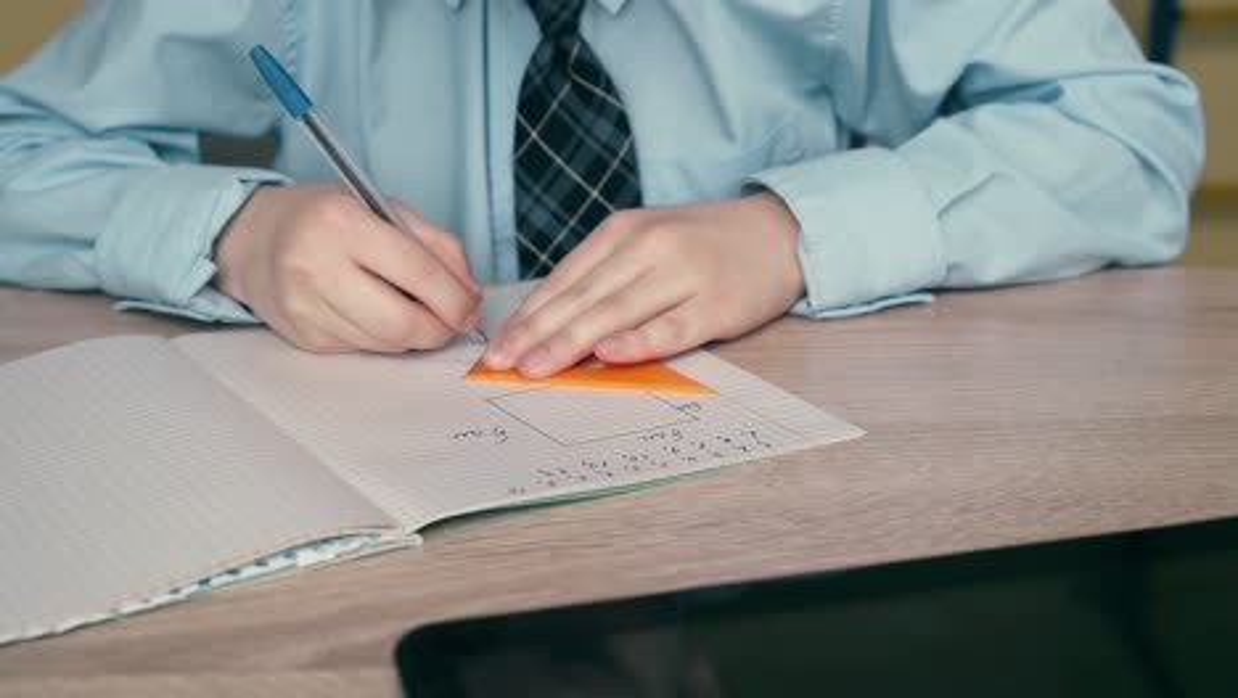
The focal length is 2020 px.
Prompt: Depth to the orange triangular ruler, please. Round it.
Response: Approximately 71 centimetres

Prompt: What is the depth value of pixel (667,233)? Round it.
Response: Approximately 77 centimetres

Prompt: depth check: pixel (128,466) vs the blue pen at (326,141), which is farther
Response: The blue pen at (326,141)

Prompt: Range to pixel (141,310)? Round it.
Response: Approximately 82 centimetres

